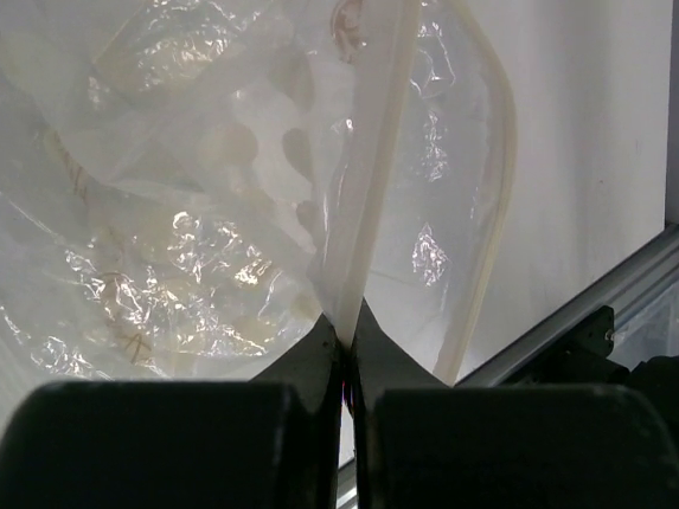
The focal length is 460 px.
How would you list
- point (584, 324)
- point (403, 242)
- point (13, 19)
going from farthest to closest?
point (584, 324), point (403, 242), point (13, 19)

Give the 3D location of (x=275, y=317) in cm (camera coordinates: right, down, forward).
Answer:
(-4.3, 4.1, 30.9)

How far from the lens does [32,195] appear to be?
228 mm

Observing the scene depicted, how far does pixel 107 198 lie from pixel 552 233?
39.8 cm

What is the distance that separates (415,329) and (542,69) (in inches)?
9.85

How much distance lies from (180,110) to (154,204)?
55 mm

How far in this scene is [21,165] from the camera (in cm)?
22.2

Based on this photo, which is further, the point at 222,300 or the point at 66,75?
the point at 222,300

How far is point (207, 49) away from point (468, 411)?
0.271 metres

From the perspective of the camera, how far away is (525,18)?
0.366m

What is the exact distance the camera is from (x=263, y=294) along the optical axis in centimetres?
30.5

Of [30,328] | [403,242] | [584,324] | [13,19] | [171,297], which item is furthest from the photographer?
[584,324]

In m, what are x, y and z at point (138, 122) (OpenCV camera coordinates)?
(-0.108, -0.071, 0.247)

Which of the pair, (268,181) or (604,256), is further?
(604,256)

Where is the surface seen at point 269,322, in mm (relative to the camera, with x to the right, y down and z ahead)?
(-46, 44, 308)

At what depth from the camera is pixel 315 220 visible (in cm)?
31.9

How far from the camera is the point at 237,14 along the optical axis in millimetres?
263

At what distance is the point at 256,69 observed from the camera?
279mm

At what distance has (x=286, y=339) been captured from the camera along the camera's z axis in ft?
1.026

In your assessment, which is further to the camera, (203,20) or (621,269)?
(621,269)

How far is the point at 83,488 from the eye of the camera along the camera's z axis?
31 millimetres

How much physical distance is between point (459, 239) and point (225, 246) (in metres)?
0.218

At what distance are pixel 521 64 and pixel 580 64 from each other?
3.24 inches
